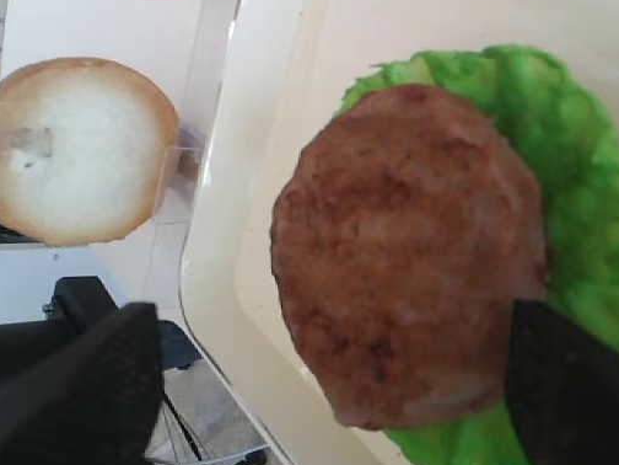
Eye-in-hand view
Question: Determine the distance from pixel [46, 81] to pixel [493, 304]. Measure in inches. Number only.
Answer: 8.9

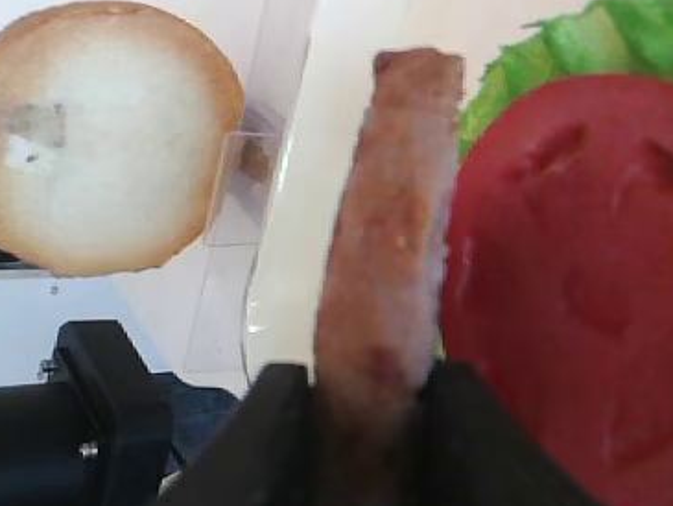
Question: Determine the distance from pixel [120, 473] to pixel [587, 156]. Measure in inches. Number only.
Answer: 12.9

